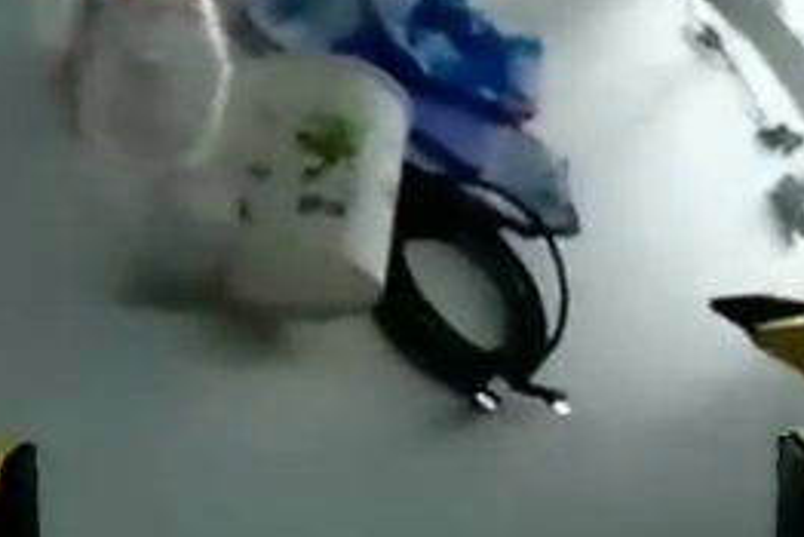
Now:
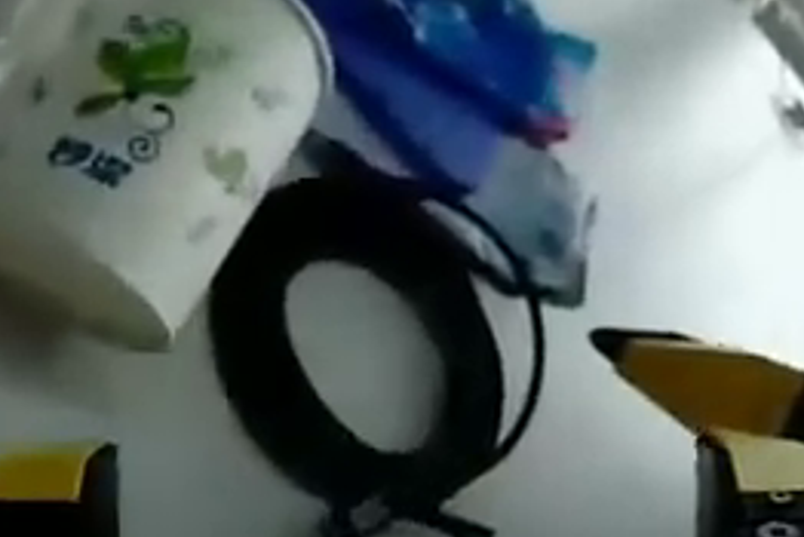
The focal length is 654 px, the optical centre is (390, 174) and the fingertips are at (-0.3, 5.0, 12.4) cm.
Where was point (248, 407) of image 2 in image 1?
[401, 341]
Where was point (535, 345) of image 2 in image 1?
[557, 268]
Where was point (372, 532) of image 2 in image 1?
[496, 404]
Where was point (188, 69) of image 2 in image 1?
[353, 139]
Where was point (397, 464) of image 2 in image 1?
[495, 357]
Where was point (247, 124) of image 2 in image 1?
[388, 162]
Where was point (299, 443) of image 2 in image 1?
[437, 356]
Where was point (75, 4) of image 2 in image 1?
[250, 109]
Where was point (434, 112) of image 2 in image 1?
[438, 117]
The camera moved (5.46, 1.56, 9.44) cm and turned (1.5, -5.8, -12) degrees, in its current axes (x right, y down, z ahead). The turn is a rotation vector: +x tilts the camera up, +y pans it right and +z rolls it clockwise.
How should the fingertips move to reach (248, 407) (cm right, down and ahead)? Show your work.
Same point in image 1: (401, 341)
Lens distortion: significant, but it mostly cancels in the depth
With the camera's turn undone = (401, 341) rotated by (-1.5, 5.8, 12) degrees = (430, 366)
Disparity in x = 430 - 248 = 182 px
Pixels from centre = 430 - 390 = 40 px
Depth = (focal length · move right - pixels from centre · move ahead) / disparity = (654 · 5.46 - 40 · 9.44) / 182 = (3570.84 - 377.6) / 182 = 3193.24 / 182 = 17.5 cm
Right of the camera ≈ -4.1 cm
Down from the camera ≈ 6.6 cm
From the fingertips = (right, down, depth) - fingertips = (-4.1, 6.6, 17.5) - (-0.3, 5.0, 12.4) = (-3.8, 1.6, 5.1) cm
Between the fingers? no
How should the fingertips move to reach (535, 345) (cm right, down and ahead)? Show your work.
Same point in image 1: (557, 268)
Lens distortion: small
With the camera's turn undone = (557, 268) rotated by (-1.5, 5.8, 12) degrees = (604, 330)
Disparity in x = 604 - 535 = 69 px
Pixels from centre = 604 - 390 = 214 px
Depth = (focal length · move right - pixels from centre · move ahead) / disparity = (654 · 5.46 - 214 · 9.44) / 69 = (3570.84 - 2020.16) / 69 = 1550.68 / 69 = 22.5 cm
Right of the camera ≈ 5.2 cm
Down from the camera ≈ 6.1 cm
From the fingertips = (right, down, depth) - fingertips = (5.2, 6.1, 22.5) - (-0.3, 5.0, 12.4) = (5.5, 1.1, 10.1) cm
Between the fingers? no
